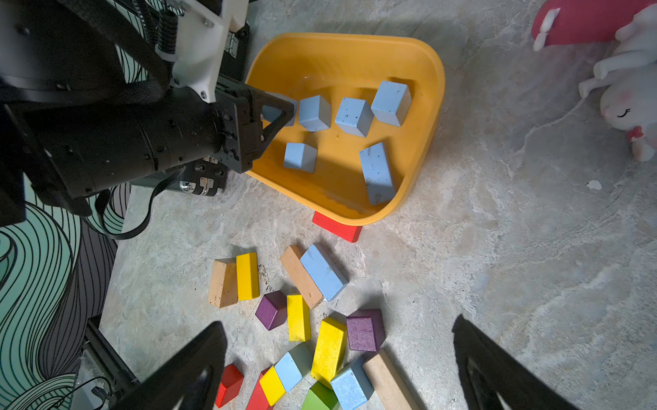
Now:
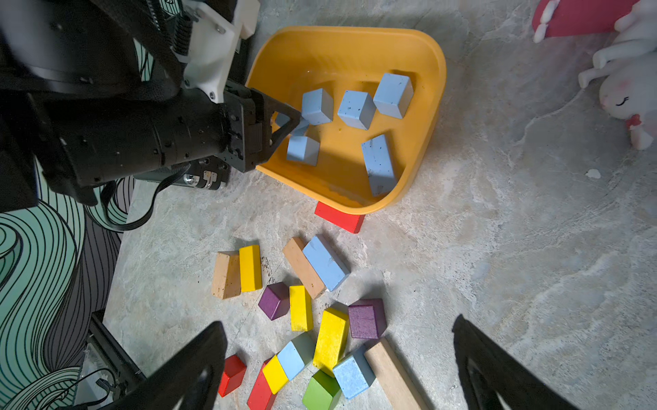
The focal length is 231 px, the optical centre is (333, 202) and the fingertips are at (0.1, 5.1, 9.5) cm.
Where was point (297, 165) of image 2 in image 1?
[294, 171]
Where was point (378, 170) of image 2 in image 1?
[376, 178]
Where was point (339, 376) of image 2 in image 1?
[337, 389]
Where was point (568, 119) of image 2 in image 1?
[568, 129]
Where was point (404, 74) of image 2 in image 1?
[402, 82]
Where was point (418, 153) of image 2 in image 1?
[417, 162]
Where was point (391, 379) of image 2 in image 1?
[390, 392]
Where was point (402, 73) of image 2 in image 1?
[400, 81]
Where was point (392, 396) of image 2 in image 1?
[391, 409]
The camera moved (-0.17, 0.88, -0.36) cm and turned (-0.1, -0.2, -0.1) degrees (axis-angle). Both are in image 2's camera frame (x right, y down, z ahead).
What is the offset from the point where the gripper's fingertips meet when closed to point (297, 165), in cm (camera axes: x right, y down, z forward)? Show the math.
Match in image 1: (294, 171)
Lens distortion: small
Without the rotation = (294, 171) rotated by (0.1, 0.2, 0.1) degrees = (295, 171)
Disparity in y = 171 - 165 = 6 px, too small to triangulate
Depth by eye ≈ 32.4 cm
Right of the camera ≈ -5.2 cm
Down from the camera ≈ -4.9 cm
Offset = (right, down, depth) - fingertips = (-5.2, -4.9, 32.4) - (0.1, 5.1, 9.5) = (-5.3, -10.0, 22.9) cm
Between the fingers? no
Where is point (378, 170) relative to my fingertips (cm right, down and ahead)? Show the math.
Match in image 1: (376, 178)
Lens distortion: small
Without the rotation = (376, 178) rotated by (0.1, 0.2, 0.1) degrees = (377, 178)
Disparity in y = 178 - 170 = 8 px, too small to triangulate
Depth by eye ≈ 25.5 cm
Right of the camera ≈ 4.9 cm
Down from the camera ≈ -3.3 cm
Offset = (right, down, depth) - fingertips = (4.9, -3.3, 25.5) - (0.1, 5.1, 9.5) = (4.8, -8.4, 16.0) cm
Between the fingers? no
